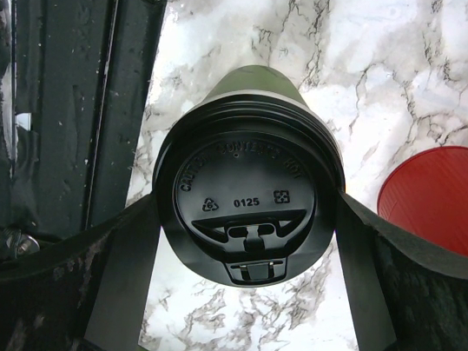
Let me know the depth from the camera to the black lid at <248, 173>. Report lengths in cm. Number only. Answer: 14.0
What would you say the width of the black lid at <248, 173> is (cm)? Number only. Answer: 7.6
